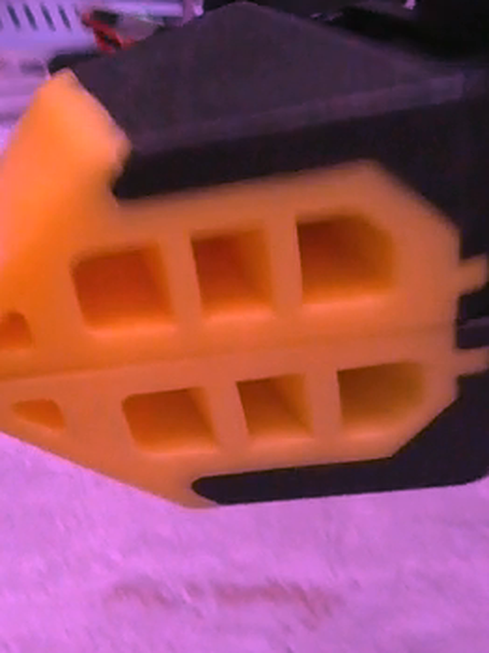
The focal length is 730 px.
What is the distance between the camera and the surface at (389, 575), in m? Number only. 0.386
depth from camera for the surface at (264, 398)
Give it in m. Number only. 0.088
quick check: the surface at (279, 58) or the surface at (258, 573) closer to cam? surface at (279, 58)
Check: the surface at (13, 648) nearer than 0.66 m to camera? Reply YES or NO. YES
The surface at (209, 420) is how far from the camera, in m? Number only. 0.085
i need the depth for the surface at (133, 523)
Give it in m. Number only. 0.323
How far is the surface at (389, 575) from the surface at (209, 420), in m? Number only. 0.333
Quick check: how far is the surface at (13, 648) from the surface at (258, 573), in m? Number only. 0.118
